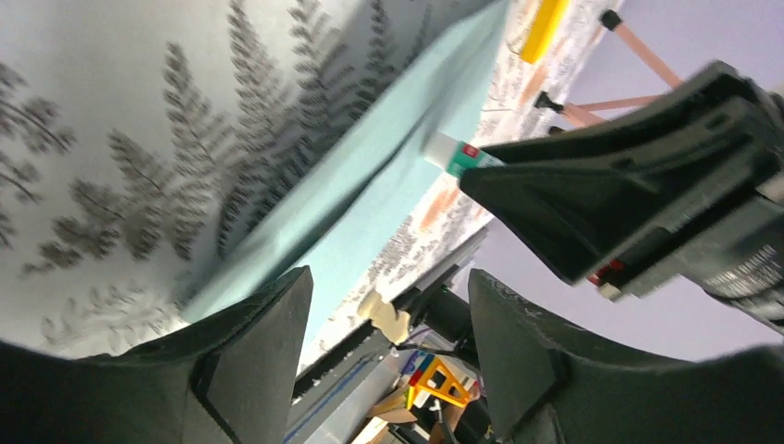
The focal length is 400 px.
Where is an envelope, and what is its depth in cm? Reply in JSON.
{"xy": [388, 177], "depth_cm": 20.2}
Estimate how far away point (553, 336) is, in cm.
8.3
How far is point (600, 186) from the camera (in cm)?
17.5
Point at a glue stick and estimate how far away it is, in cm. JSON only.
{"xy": [453, 155], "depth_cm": 21.4}
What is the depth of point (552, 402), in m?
0.07
